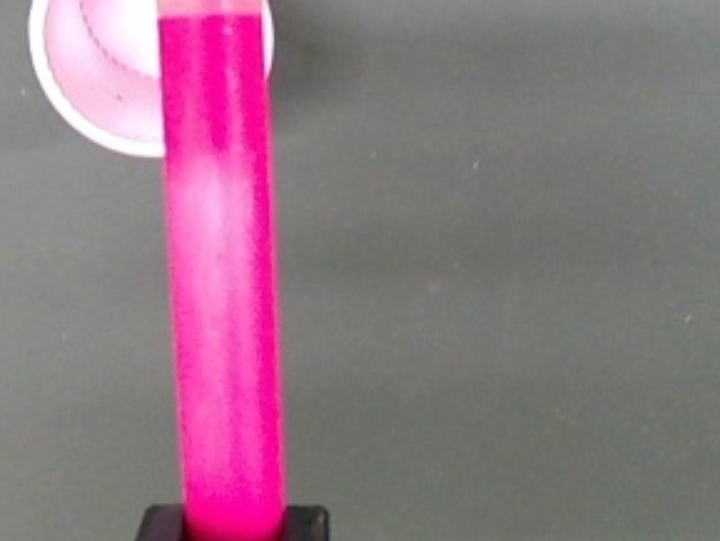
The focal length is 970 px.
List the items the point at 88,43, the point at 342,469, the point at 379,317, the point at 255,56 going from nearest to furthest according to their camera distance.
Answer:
1. the point at 255,56
2. the point at 88,43
3. the point at 379,317
4. the point at 342,469

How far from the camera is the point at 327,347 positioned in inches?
21.04

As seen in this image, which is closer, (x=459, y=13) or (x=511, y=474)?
(x=459, y=13)

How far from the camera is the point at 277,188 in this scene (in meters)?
0.49

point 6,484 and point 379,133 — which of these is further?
point 6,484

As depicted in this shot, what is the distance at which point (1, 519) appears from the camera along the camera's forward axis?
1.828 feet

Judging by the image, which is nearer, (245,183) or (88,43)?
(245,183)

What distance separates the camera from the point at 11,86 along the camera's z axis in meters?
0.45

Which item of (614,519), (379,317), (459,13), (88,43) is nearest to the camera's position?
(88,43)

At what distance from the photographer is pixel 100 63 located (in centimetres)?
42.5

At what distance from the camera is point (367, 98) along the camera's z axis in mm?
475

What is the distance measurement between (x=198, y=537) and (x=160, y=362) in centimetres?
39.0

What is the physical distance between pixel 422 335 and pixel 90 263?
0.601 ft

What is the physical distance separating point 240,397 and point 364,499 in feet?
1.51

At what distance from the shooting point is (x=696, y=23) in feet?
1.57

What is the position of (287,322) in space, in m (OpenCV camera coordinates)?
(-0.040, 0.028, 0.524)

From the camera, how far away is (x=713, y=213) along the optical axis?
20.76 inches

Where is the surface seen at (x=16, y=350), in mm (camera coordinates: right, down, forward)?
(-186, 43, 511)

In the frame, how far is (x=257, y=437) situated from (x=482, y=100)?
1.202ft

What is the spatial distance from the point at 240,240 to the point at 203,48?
27 mm

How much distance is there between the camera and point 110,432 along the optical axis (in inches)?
21.29

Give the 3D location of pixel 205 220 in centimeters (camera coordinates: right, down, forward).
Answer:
(-2.2, -0.7, 13.4)

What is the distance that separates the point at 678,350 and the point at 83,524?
361 mm
